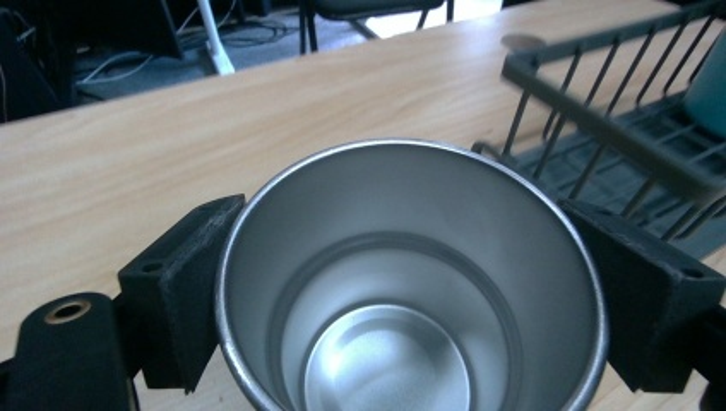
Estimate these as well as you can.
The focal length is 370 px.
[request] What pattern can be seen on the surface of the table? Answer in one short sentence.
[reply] The table has a light wood-grain pattern.
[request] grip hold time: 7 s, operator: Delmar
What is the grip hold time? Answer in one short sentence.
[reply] The grip hold time is 7 s.
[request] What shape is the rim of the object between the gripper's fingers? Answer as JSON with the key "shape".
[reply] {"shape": "round"}
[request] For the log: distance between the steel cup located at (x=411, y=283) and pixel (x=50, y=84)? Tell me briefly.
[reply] approx 160.8 cm
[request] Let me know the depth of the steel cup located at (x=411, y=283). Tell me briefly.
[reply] 11.5 cm or so.
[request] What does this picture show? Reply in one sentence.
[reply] A shiny metal cup sits between two black gripper fingers over a light wooden table, with a wire basket to the right.
